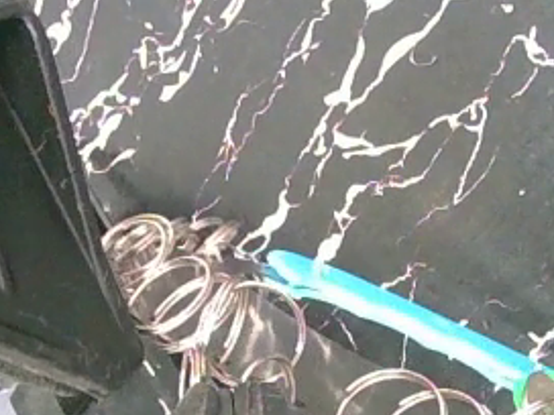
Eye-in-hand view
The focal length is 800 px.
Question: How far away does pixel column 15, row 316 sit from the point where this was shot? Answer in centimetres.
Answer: Roughly 15.3 centimetres from the viewpoint.

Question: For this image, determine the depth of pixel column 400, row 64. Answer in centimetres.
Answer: Depth: 33.6 centimetres.

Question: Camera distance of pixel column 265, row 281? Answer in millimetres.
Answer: The camera is 362 millimetres from pixel column 265, row 281.

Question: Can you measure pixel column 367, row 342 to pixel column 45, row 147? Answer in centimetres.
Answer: It comes to 19.7 centimetres.

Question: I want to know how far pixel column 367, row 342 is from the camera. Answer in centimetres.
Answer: Around 32.8 centimetres.

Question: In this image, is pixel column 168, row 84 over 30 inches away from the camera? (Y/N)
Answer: N

